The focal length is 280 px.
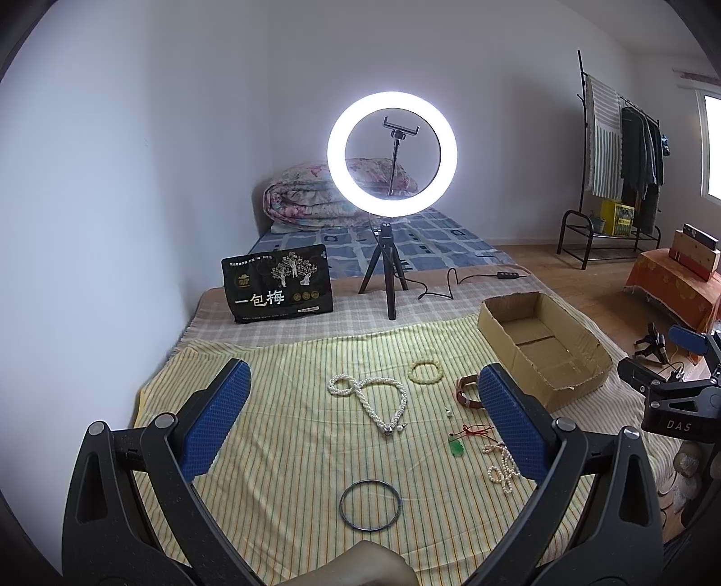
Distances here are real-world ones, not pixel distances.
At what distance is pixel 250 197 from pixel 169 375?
0.947m

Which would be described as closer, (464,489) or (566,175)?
(464,489)

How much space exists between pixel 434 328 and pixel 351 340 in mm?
166

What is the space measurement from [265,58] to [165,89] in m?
1.237

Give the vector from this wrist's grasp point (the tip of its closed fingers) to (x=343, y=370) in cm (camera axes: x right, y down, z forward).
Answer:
(-3.1, 11.0, 32.1)

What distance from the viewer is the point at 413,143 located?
1.612 metres

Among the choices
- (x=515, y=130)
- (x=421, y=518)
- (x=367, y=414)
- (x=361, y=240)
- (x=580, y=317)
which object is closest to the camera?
(x=421, y=518)

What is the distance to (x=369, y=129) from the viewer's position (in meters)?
1.553

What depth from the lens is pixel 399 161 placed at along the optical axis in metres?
1.664

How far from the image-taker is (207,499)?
22.3 centimetres

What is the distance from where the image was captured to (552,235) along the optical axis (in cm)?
197.4

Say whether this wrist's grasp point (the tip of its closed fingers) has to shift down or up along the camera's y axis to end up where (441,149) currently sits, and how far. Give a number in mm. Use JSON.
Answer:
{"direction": "up", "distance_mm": 304}

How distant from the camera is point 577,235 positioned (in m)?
1.923

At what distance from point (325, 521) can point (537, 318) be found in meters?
0.560

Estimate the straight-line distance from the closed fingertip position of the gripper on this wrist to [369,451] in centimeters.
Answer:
25.5

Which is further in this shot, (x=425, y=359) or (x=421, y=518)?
(x=425, y=359)

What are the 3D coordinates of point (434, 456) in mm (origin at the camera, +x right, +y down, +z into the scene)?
(93, 219, 296)

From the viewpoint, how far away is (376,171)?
3.982 feet

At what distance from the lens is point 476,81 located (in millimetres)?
1406

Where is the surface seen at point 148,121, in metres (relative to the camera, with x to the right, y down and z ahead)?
(-0.445, -0.342, 0.375)

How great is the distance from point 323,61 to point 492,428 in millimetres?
1926

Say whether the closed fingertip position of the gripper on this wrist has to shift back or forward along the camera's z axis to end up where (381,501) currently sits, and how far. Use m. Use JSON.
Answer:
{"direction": "forward", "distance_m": 0.115}

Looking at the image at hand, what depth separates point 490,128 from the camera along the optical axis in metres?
1.571

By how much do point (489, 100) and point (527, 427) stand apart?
2.109m

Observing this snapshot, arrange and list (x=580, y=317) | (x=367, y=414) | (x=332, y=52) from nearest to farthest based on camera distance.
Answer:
(x=367, y=414)
(x=580, y=317)
(x=332, y=52)

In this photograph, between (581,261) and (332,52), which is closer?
(332,52)

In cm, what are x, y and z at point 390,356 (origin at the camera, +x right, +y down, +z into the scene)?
(5.0, 12.7, 47.6)
